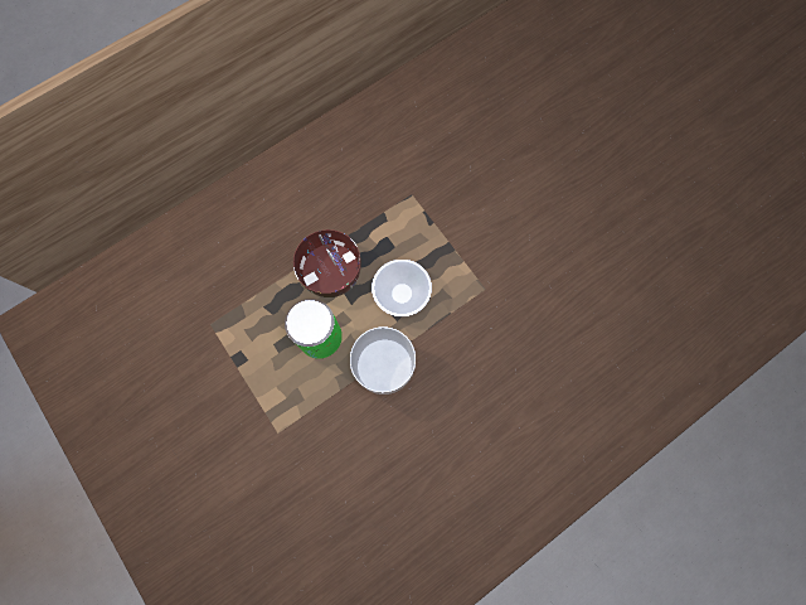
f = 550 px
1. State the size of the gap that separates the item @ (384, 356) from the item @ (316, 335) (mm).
About 32 mm
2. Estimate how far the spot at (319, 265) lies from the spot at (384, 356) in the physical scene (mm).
About 197 mm
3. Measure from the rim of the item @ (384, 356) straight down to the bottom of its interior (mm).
About 68 mm
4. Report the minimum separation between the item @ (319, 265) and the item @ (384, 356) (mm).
About 87 mm
